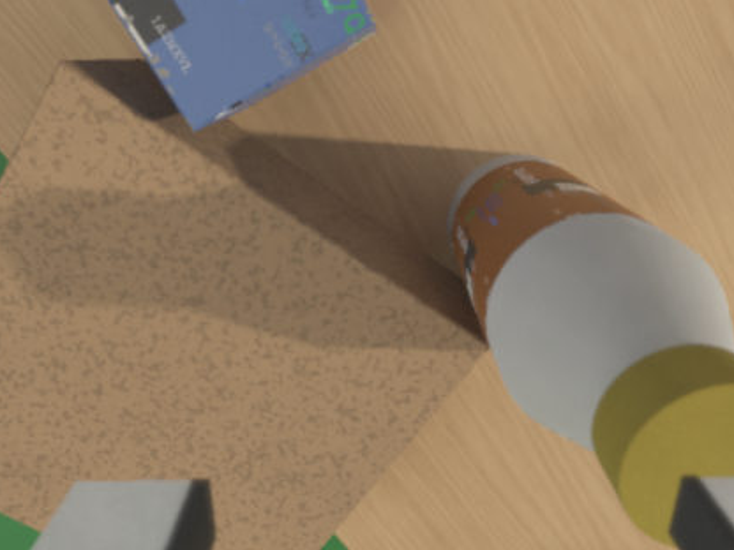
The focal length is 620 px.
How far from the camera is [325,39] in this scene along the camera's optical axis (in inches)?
5.69

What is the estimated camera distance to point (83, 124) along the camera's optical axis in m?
0.16

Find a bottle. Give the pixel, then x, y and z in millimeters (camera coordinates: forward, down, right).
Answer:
(618, 339), at (107, 11, 44)

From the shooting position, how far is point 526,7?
8.10 inches

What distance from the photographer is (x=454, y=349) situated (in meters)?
0.18

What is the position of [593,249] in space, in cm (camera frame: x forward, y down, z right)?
(12.3, -0.5, 4.5)

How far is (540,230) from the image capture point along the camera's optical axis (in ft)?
0.46

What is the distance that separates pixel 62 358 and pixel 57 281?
0.96 inches

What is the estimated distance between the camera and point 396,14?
0.21 metres

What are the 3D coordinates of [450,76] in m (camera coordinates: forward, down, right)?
(0.214, -0.068, 0.029)

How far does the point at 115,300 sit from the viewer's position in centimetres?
18.1

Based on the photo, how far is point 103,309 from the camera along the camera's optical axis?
182mm
